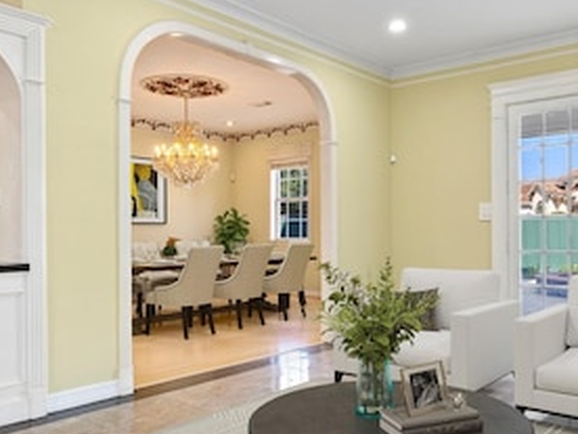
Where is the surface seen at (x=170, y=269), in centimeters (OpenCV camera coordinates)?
(-147, 66, 733)

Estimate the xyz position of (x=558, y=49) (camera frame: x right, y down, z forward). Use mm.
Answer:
(2542, -1571, 5642)

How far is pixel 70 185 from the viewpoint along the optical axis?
385 cm

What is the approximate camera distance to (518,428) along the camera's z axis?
2.19m

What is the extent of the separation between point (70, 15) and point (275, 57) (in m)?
1.95

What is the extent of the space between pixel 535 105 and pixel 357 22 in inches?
76.8

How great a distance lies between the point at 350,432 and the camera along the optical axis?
7.21 feet

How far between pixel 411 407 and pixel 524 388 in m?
1.53

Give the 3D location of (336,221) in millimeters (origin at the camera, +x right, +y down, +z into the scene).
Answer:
(477, 52, 5969)

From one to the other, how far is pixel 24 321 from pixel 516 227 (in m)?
4.51

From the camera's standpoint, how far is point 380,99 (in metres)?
6.72

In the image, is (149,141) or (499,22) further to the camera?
(149,141)

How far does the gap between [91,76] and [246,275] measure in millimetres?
3522

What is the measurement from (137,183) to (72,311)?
225 inches

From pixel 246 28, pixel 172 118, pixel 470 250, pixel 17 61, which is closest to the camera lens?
pixel 17 61

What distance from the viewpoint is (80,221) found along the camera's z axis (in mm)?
3893

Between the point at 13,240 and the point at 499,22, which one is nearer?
the point at 13,240

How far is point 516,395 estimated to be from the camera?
3.44 metres

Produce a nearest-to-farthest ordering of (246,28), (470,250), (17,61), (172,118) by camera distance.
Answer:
(17,61), (246,28), (470,250), (172,118)

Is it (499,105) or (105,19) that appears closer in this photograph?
(105,19)

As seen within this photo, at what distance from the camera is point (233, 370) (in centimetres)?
478

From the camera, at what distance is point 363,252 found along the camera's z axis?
20.8 feet

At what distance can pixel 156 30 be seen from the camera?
4.34m
